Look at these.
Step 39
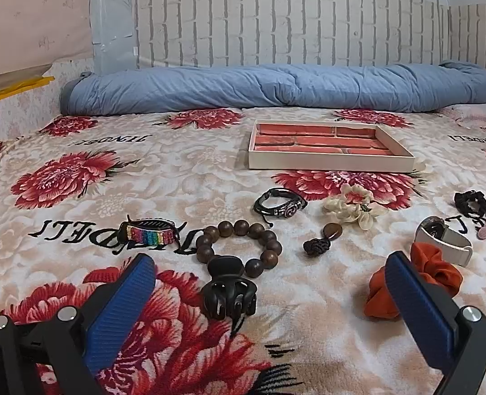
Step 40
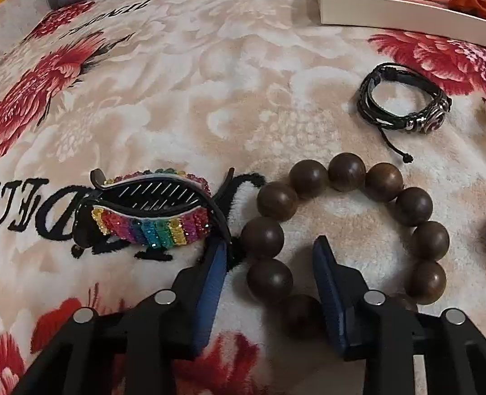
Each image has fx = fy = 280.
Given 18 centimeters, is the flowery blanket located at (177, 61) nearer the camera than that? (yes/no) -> no
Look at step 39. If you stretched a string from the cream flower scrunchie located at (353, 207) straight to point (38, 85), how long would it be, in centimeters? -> ~117.9 centimeters
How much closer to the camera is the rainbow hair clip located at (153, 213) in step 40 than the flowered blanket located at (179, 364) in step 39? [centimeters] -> 5.8 centimeters
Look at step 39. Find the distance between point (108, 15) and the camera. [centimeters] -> ~116.2 centimeters
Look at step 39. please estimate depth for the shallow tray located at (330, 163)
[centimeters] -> ~49.3 centimeters
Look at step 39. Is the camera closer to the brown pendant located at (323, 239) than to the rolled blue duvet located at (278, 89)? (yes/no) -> yes
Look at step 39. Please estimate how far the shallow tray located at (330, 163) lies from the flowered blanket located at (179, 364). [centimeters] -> ~42.1 centimeters
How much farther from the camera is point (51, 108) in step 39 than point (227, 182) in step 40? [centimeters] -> 78.8 centimeters
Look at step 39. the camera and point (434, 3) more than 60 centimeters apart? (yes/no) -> yes
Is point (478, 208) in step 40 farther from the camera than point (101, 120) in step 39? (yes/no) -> no
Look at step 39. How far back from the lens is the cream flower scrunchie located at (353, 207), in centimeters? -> ~34.3 centimeters
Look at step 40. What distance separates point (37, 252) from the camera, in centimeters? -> ~14.5 centimeters
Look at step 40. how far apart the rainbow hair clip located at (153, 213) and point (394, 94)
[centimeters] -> ~17.2 centimeters
